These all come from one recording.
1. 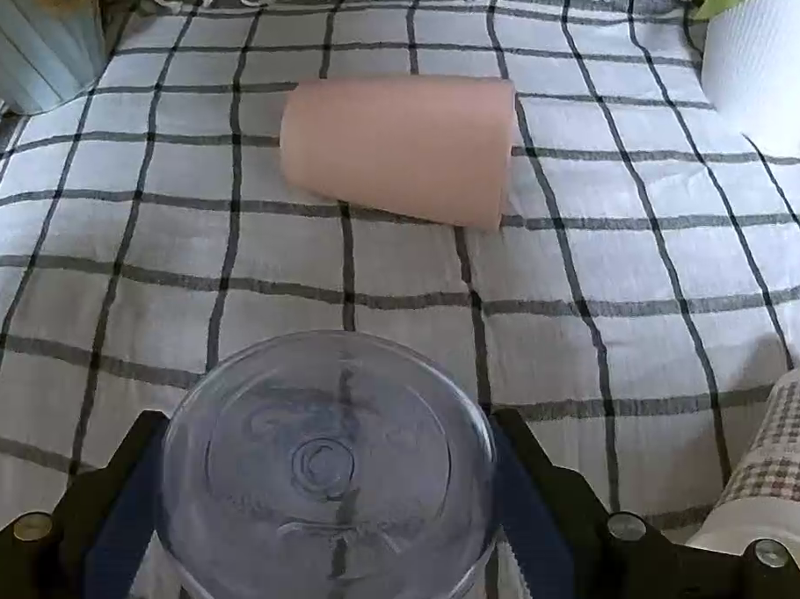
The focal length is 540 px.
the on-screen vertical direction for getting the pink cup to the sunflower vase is up
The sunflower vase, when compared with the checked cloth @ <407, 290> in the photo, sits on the left.
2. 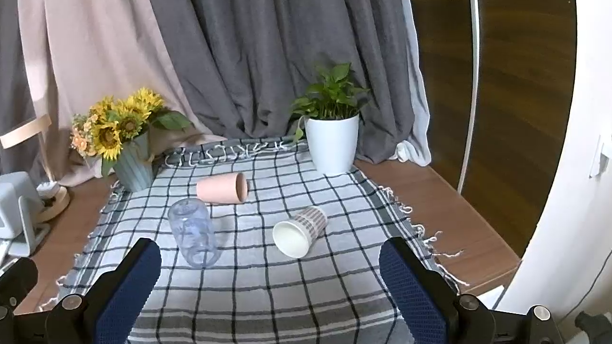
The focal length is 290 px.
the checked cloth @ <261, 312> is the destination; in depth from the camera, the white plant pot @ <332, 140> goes closer
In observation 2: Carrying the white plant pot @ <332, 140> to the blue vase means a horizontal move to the left in the frame.
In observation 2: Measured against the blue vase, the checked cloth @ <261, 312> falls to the right in the image.
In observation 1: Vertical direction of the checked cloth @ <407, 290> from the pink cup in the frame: down
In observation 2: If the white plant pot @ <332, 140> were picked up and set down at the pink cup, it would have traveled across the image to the left.
